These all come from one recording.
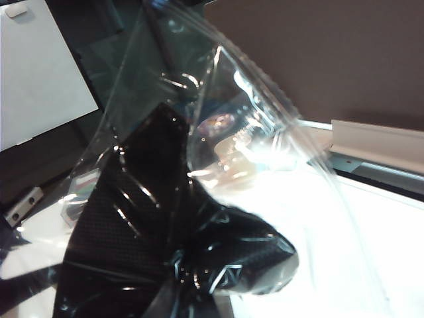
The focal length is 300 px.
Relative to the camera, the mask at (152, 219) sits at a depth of 0.10m.
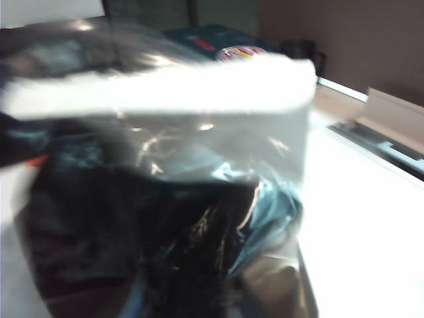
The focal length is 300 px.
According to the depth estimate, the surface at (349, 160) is 0.47m from the camera.
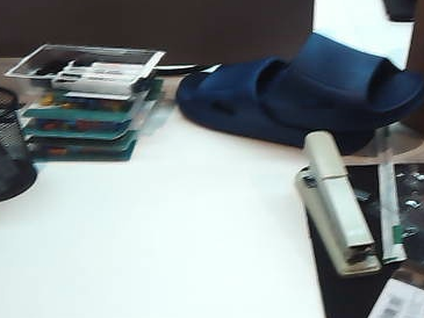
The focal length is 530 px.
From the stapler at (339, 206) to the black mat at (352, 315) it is 0.10m.
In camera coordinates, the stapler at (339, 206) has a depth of 0.47m.
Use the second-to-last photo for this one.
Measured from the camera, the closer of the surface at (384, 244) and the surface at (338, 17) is the surface at (384, 244).
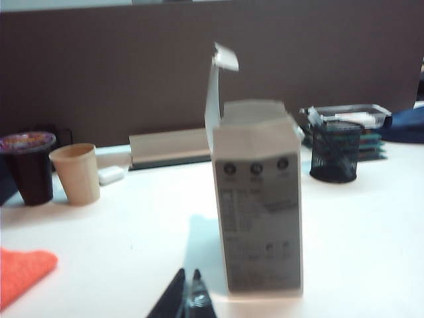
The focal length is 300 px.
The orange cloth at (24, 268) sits 0.35m from the camera.
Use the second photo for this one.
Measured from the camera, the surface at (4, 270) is 0.34m away.
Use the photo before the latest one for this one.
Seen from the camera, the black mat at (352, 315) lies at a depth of 0.42m.
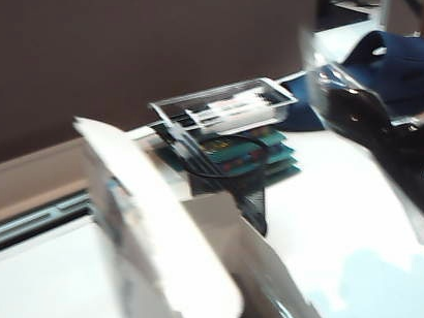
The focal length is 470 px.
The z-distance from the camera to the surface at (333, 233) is 0.50m.
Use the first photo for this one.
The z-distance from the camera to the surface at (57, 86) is 2.14m.
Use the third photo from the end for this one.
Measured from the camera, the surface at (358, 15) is 1.01m away.
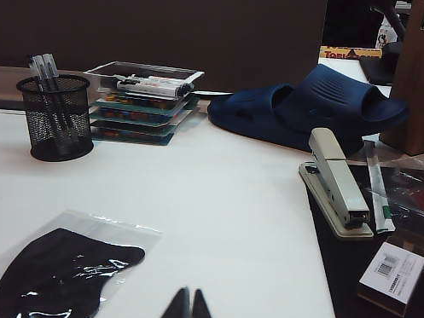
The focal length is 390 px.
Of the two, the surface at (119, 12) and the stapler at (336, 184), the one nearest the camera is the stapler at (336, 184).
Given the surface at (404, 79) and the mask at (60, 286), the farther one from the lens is the surface at (404, 79).
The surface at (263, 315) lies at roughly 0.31m from the camera.
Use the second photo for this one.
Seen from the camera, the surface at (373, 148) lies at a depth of 0.49m.
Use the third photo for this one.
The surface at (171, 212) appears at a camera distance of 0.55m.
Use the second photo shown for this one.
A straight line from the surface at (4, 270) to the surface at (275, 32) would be 0.75m long.
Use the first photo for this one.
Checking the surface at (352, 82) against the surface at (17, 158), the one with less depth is the surface at (352, 82).
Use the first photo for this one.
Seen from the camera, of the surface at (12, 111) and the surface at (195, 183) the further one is the surface at (12, 111).
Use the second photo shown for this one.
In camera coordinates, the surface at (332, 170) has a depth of 0.45m.
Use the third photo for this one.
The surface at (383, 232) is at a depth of 0.49m.
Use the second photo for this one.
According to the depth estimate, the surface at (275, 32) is 0.79m from the camera.
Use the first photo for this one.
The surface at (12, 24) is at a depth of 1.91m.
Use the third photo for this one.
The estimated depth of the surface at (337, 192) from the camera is 0.48m.
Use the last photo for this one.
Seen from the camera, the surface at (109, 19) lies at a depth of 0.74m.
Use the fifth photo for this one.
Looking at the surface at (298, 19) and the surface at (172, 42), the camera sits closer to the surface at (172, 42).
